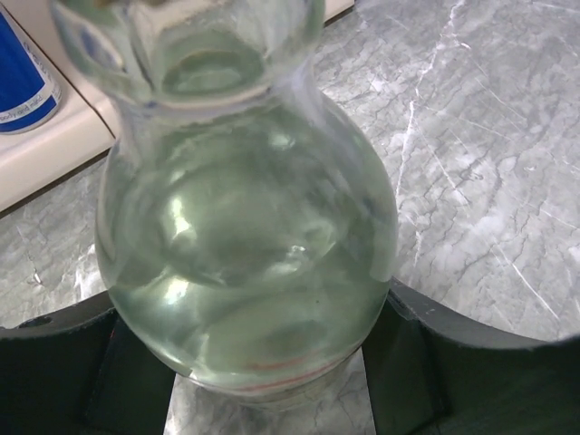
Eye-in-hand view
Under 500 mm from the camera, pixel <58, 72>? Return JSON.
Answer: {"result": true}
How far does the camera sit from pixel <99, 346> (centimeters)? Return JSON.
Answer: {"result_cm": 7.2}
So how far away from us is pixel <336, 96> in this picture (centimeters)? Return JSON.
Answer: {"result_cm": 25.6}
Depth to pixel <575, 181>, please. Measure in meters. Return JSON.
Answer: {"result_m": 0.208}
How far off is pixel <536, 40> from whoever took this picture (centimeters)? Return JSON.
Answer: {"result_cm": 28.0}
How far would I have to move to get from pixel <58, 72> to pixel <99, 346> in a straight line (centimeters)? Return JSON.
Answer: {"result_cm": 25.3}
